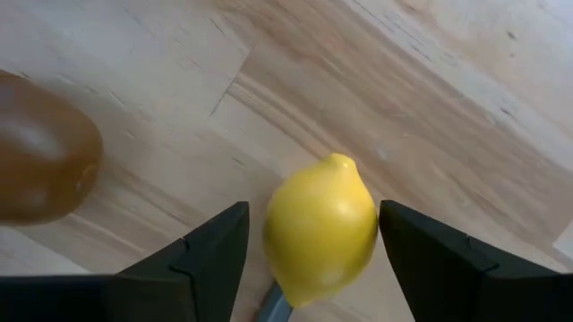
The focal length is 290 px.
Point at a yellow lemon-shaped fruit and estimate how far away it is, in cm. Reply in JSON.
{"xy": [320, 223], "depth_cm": 9.4}
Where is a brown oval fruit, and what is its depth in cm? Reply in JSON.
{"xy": [50, 138], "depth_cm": 9.4}
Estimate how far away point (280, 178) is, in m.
0.132
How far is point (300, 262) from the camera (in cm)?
9.7
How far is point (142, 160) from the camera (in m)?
0.129
